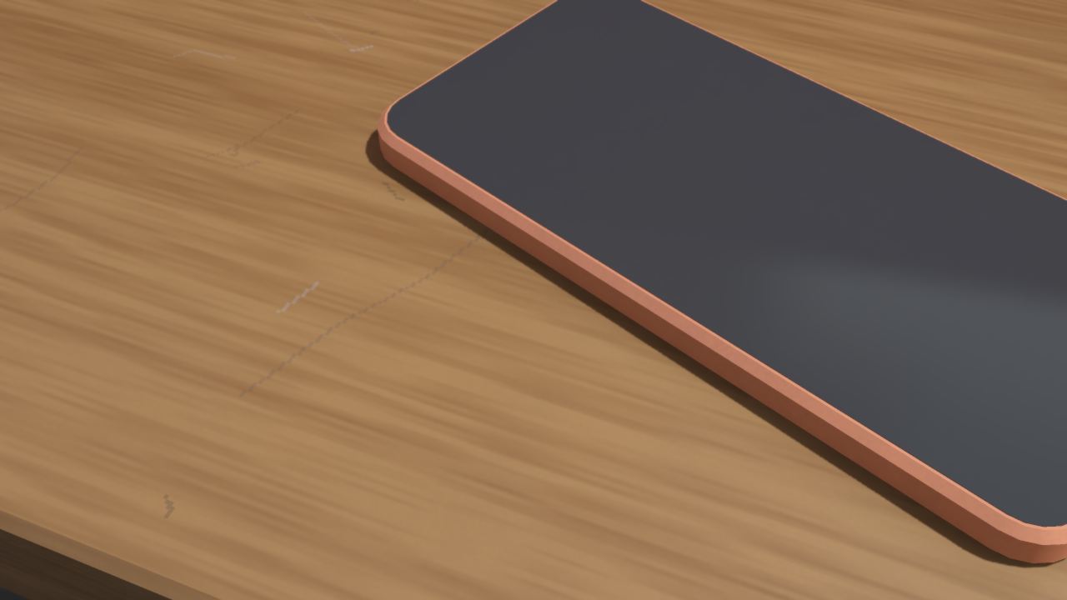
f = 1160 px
Along the camera's viewing axis, the point at [924, 432] is 175 mm out.
The point at [924, 432] and the point at [601, 112] are 91 mm apart.
From the lens, the point at [155, 196] is about 228 mm away.
